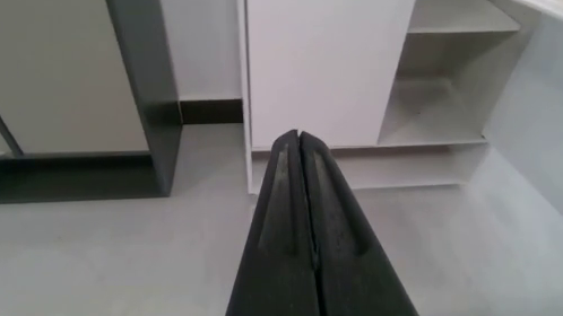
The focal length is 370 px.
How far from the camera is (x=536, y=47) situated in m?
0.59

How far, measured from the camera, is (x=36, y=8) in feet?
1.57

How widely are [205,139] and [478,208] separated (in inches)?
25.02

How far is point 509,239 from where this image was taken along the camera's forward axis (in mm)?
741

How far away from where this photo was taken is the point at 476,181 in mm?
846

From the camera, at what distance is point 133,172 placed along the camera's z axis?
773 millimetres

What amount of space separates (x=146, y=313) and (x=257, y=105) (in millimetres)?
393

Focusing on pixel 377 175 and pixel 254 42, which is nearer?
pixel 254 42

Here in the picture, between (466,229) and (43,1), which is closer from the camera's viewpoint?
(43,1)

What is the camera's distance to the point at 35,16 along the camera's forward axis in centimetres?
48.6

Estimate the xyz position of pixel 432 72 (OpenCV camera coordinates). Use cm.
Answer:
(34.8, -19.7, 87.0)

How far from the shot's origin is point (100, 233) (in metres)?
0.71

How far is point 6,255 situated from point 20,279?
6.9 centimetres

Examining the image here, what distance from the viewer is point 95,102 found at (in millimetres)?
585

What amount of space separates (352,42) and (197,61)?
0.41 meters

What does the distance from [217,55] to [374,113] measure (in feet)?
1.27

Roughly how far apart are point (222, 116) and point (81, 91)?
1.343ft

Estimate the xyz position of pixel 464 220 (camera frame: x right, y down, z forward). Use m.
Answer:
(0.373, 0.129, 0.769)

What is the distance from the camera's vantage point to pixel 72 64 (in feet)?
1.77

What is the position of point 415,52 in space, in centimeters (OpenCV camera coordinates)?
(29.8, -23.6, 83.9)
